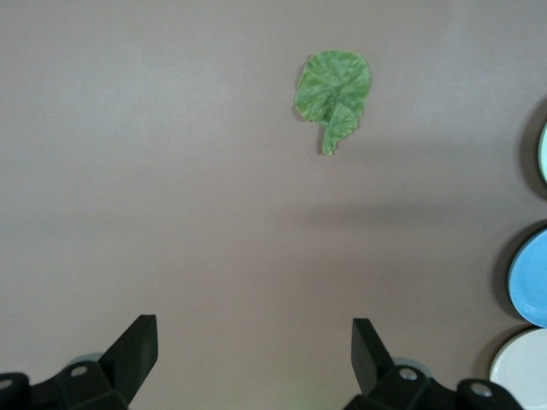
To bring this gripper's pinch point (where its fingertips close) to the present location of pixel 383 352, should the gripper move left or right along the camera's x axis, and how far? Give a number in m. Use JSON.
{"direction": "right", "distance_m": 0.049}

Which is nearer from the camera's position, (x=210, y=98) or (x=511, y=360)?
(x=210, y=98)

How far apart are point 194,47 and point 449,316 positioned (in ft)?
2.02

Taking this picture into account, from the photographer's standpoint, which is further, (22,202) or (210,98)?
(22,202)

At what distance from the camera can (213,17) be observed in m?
0.47

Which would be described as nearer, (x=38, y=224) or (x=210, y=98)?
(x=210, y=98)

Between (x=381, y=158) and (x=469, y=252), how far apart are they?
0.746 feet

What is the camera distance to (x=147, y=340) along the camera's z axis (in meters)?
0.14

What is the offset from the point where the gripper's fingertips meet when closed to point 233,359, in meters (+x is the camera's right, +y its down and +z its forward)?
(-0.068, 0.217, 0.446)

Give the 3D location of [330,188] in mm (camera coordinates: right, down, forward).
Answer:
(87, -33, 532)

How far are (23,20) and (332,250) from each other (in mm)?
575

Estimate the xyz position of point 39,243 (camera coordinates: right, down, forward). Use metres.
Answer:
(-0.399, 0.058, 0.554)

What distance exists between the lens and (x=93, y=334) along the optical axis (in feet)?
1.96

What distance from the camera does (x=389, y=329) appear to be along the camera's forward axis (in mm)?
596

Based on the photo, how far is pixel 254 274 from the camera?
22.39 inches

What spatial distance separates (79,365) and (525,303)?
0.68 meters

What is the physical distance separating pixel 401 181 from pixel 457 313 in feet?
0.88

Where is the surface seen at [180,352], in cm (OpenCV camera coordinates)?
(-17.6, 26.5, 60.7)

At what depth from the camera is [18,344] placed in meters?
0.60

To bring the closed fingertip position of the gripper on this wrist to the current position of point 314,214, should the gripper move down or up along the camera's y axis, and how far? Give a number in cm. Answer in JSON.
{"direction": "up", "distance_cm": 5.2}

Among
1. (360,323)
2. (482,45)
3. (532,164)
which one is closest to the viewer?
(360,323)

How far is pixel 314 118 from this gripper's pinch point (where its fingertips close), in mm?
397

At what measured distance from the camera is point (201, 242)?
1.817ft

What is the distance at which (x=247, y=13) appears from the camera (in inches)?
18.48

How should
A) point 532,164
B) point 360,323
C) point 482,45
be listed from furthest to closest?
point 532,164, point 482,45, point 360,323

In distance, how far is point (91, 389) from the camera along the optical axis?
0.331 feet

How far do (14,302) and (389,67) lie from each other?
0.74m
